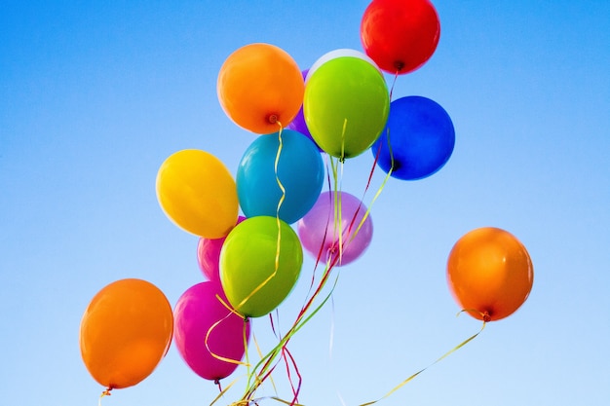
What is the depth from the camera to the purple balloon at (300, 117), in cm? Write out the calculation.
Edges: (306, 69), (320, 152)
Actual span parallel to the image plane ≈ 36.6 cm
Span in pixels = √((320 - 306)² + (152 - 69)²) = 84 px
Focal length ≈ 630 px
Distance from the camera = focal length · actual span / span in pixels = 630 · 36.6 / 84 = 274.5 cm
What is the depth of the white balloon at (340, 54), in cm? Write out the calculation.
Edges: (304, 79), (378, 67)
Actual span parallel to the image plane ≈ 29.5 cm
Span in pixels = √((378 - 304)² + (79 - 67)²) = 75 px
Distance from the camera = focal length · actual span / span in pixels = 630 · 29.5 / 75 = 247.8 cm
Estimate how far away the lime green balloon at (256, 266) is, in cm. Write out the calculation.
Edges: (260, 216), (260, 317)
Actual span parallel to the image plane ≈ 34.2 cm
Span in pixels = 317 - 216 = 101 px
Distance from the camera = focal length · actual span / span in pixels = 630 · 34.2 / 101 = 213.3 cm
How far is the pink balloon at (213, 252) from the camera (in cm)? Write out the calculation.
Edges: (239, 215), (211, 281)
Actual span parallel to the image plane ≈ 30.5 cm
Span in pixels = √((239 - 211)² + (281 - 215)²) = 72 px
Distance from the camera = focal length · actual span / span in pixels = 630 · 30.5 / 72 = 266.9 cm
